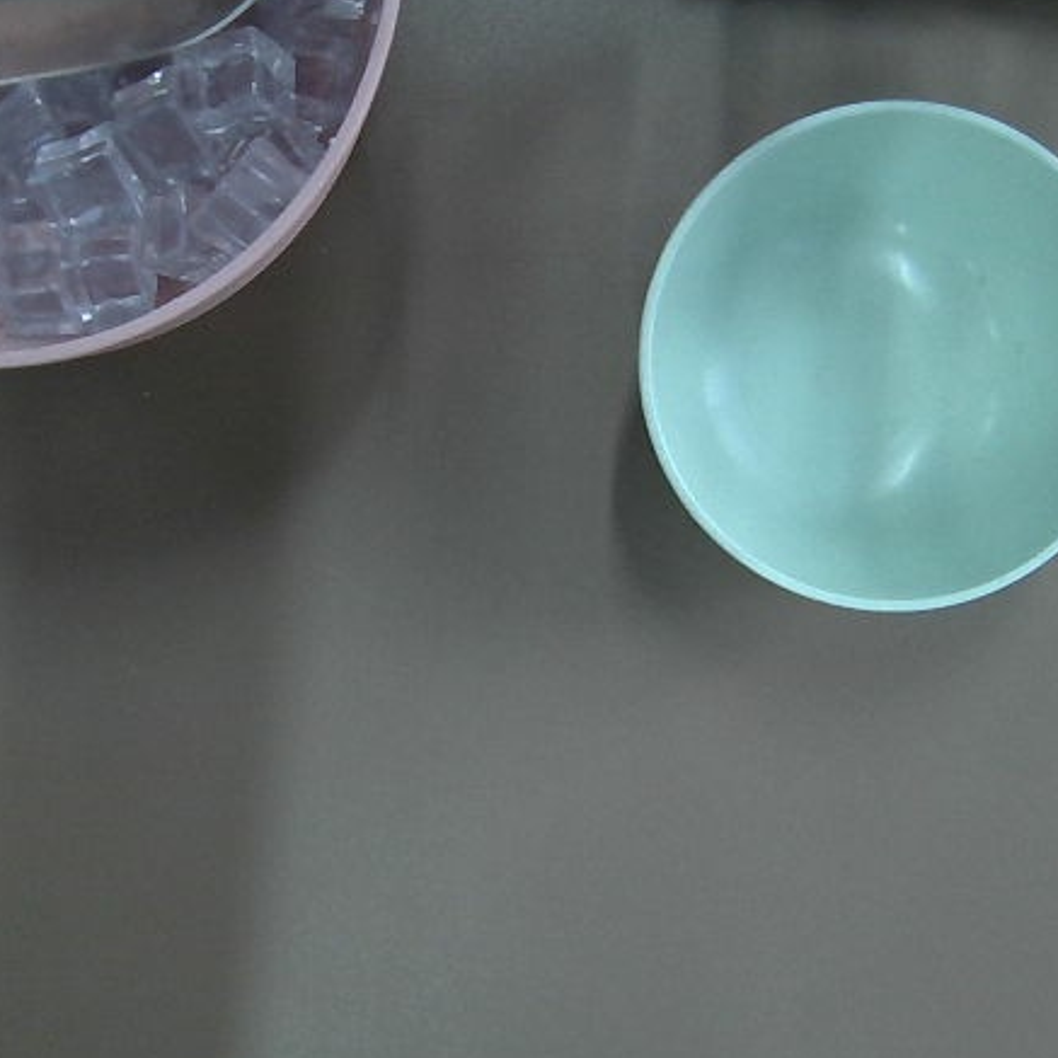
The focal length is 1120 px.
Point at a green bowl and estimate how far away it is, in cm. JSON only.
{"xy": [897, 318], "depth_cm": 34.5}
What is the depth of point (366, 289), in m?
0.352
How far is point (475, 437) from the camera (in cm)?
35.3
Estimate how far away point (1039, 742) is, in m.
0.355
